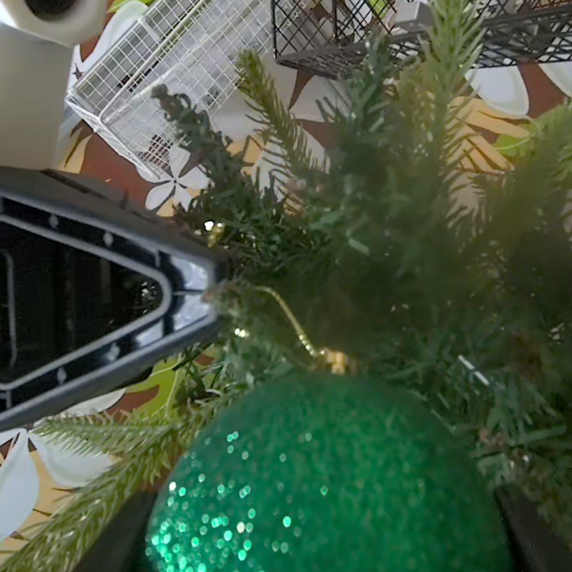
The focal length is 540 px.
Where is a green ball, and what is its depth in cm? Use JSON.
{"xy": [327, 569], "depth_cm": 6.6}
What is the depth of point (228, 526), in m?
0.070
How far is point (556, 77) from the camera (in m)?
0.511
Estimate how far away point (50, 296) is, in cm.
15.0
